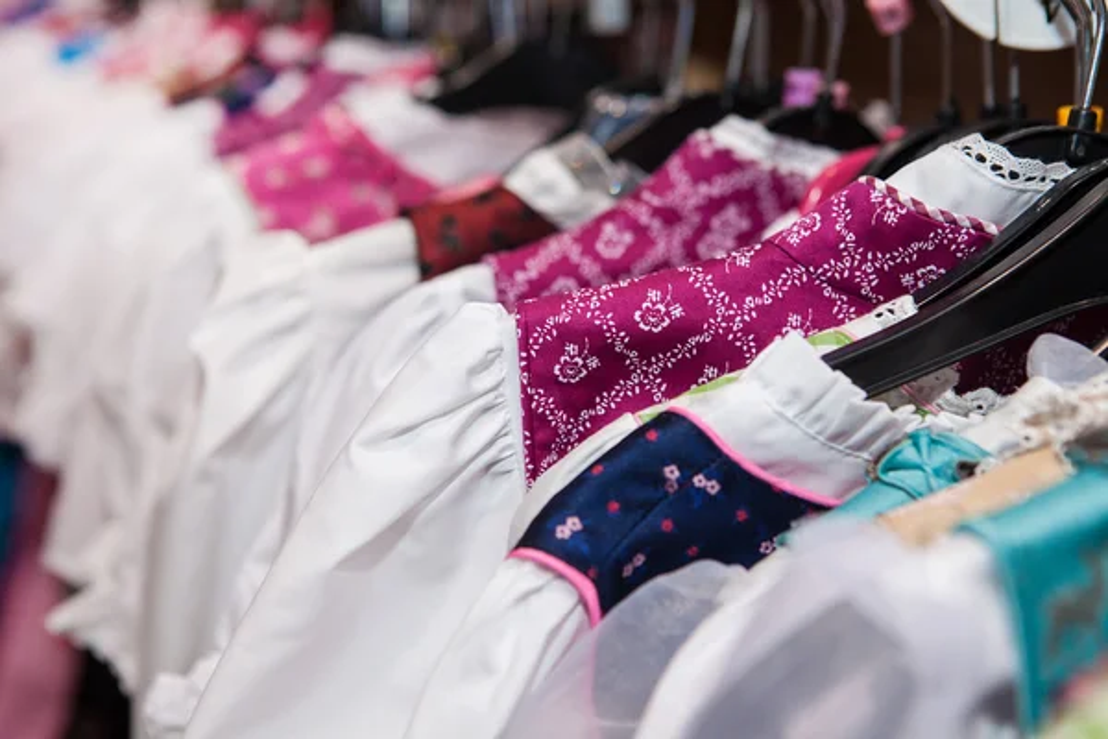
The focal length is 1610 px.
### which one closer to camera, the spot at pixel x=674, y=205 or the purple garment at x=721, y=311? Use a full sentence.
Out of the spot at pixel x=674, y=205 and the purple garment at x=721, y=311, closest to the camera is the purple garment at x=721, y=311.

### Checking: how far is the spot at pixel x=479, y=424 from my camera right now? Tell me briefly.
The spot at pixel x=479, y=424 sits 38.2cm from the camera.

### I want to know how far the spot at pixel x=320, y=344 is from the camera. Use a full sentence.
Judging by eye, the spot at pixel x=320, y=344 is 47.8cm from the camera.

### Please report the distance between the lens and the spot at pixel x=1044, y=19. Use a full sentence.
The camera sees the spot at pixel x=1044, y=19 at a depth of 42.5cm.

